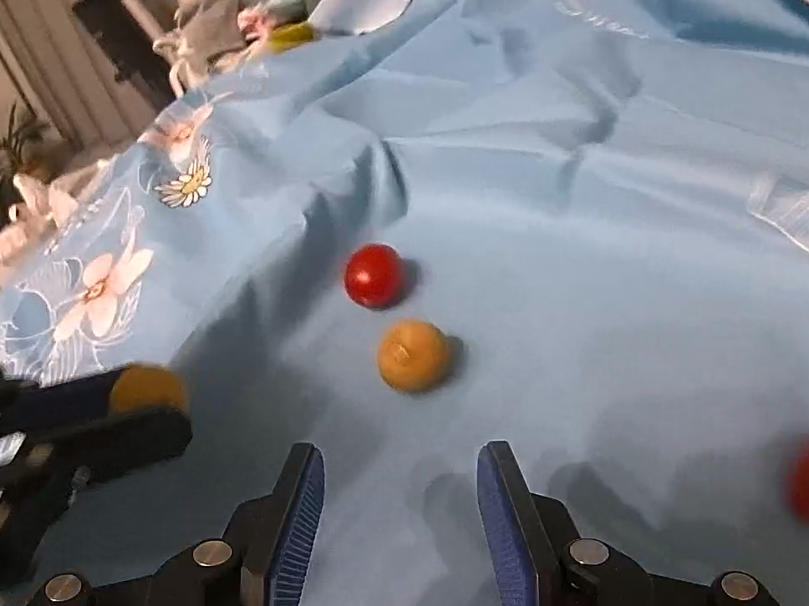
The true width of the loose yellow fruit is 2.8 cm.
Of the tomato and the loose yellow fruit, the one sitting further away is the tomato.
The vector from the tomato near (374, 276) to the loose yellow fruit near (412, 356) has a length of 5.1 cm.
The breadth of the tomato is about 2.8 cm.
